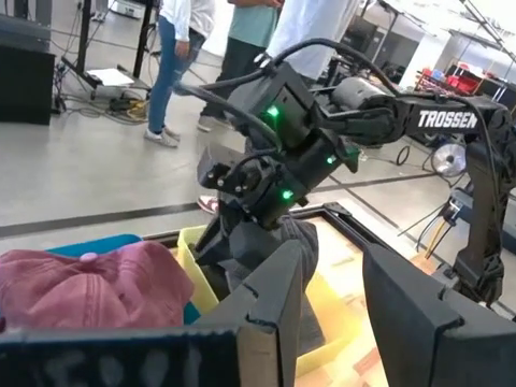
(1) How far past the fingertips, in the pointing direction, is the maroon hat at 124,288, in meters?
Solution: 0.208
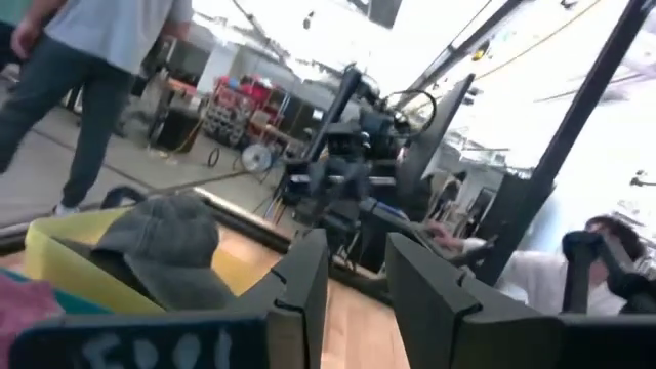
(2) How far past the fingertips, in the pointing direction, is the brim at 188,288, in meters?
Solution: 0.230
